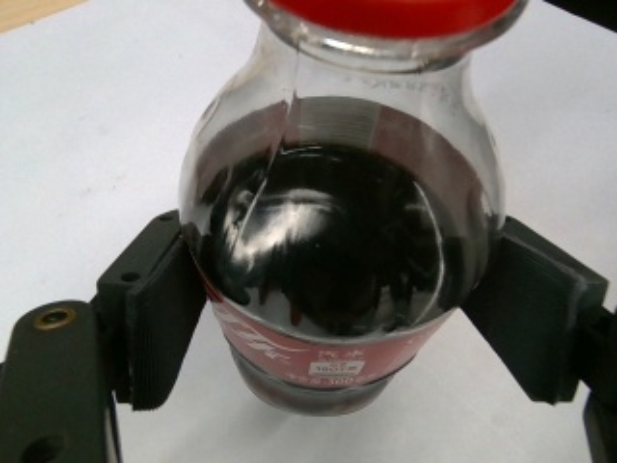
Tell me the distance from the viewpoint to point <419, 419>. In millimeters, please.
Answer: 196
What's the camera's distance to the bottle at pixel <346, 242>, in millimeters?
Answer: 64
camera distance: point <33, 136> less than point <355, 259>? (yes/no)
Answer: no
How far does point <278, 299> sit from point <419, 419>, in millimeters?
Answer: 160
